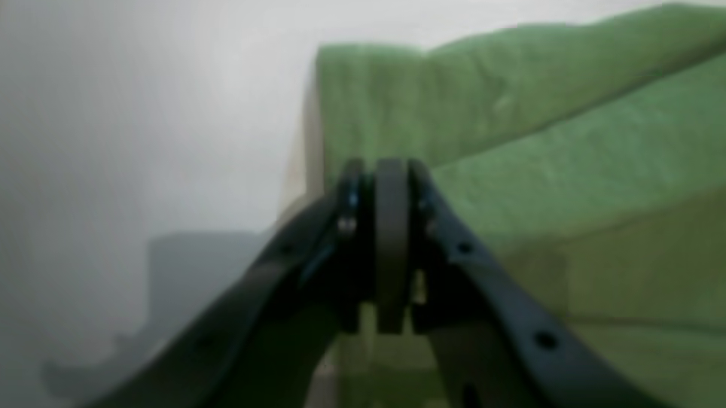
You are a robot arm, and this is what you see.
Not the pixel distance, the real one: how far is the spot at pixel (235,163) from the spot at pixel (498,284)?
Best guess: 13.3 cm.
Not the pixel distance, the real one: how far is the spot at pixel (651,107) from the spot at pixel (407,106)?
Best guess: 9.2 cm.
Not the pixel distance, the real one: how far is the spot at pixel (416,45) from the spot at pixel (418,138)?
Best guess: 4.0 cm.
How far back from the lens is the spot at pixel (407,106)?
About 15.4 cm.
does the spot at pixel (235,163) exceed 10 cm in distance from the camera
Yes
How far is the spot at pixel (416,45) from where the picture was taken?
It's roughly 16.3 cm from the lens.
